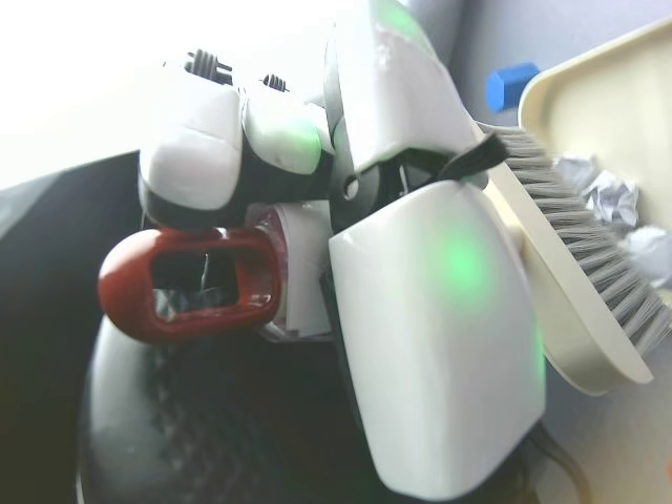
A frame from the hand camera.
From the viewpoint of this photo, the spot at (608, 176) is 0.24 m away.
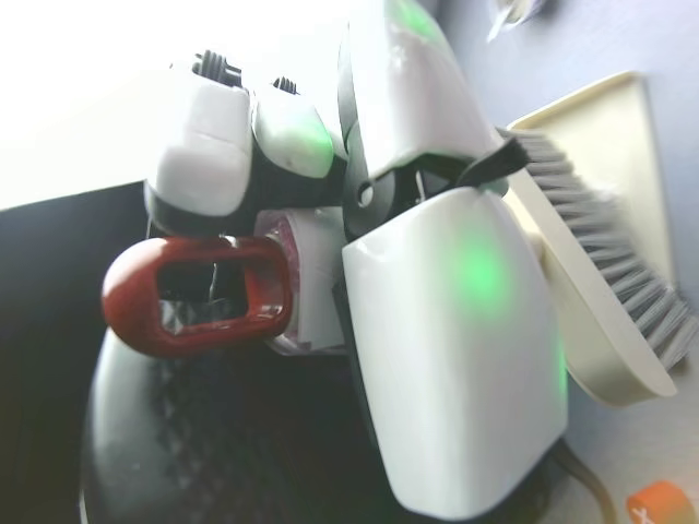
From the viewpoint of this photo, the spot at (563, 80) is 0.22 m away.
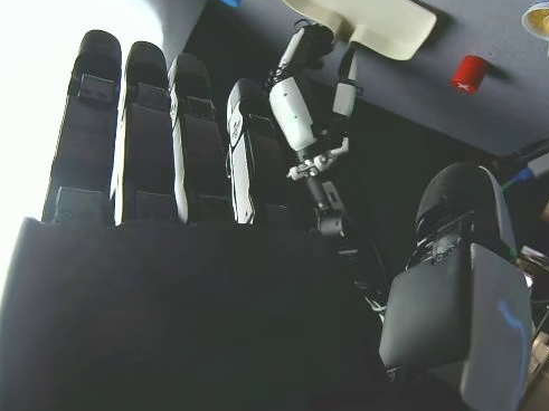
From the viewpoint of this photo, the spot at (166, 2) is 0.53 m away.
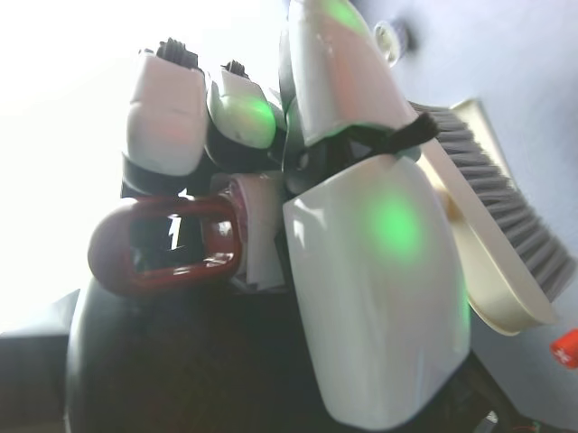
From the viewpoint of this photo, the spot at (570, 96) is 0.18 m away.
